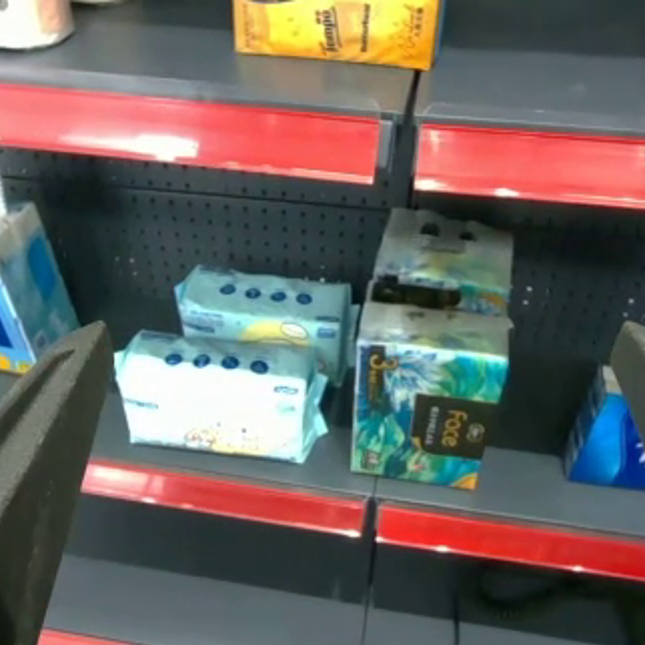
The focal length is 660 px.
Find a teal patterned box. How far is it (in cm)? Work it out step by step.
Location: (431, 367)
Edge pixels: (356, 380), (496, 404)
Size in the image = sqrt((496 - 356)**2 + (404 - 380)**2) = 142 px
True size ~ 13.0 cm
Distance = focal length * true size / size in the image = 660 * 13.0 / 142 = 60.4 cm
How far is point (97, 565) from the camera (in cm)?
101.9
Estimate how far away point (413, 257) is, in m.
0.67
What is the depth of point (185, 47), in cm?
49.3
